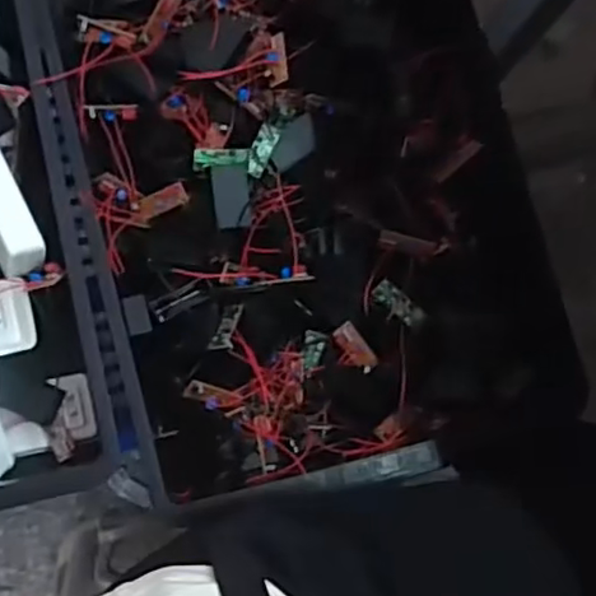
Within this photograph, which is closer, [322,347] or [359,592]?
[359,592]

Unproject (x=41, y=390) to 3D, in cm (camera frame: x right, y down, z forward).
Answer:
(-19.8, 7.2, 57.7)

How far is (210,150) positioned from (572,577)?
1.422ft

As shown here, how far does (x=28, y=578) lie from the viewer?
3.190ft

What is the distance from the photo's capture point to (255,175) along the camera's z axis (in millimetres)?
618

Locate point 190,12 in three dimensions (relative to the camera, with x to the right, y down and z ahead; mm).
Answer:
(-92, -241, 655)

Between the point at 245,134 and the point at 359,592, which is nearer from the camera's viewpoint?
the point at 359,592

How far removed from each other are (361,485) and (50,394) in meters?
0.245

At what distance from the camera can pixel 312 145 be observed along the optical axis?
0.645 metres

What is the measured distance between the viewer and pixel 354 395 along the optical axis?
616 millimetres

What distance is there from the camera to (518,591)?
614 mm

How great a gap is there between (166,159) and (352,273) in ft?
0.584

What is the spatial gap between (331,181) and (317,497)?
0.891ft

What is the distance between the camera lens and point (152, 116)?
622 mm

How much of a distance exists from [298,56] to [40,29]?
199 millimetres

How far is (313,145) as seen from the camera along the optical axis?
2.115 ft

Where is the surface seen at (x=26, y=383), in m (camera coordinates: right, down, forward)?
(-0.212, 0.067, 0.583)

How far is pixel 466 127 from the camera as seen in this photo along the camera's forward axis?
2.145 feet

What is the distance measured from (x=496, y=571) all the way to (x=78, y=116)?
0.494 metres

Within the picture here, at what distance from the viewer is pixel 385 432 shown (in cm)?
59.9
